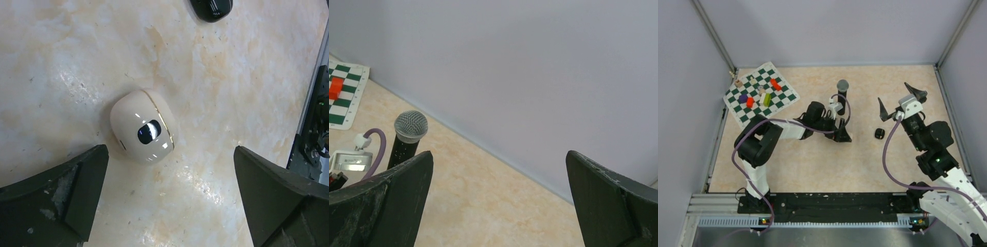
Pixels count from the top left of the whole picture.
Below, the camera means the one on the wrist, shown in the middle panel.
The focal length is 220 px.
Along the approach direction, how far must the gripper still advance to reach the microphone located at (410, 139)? 5.0 inches
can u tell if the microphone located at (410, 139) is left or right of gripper Left
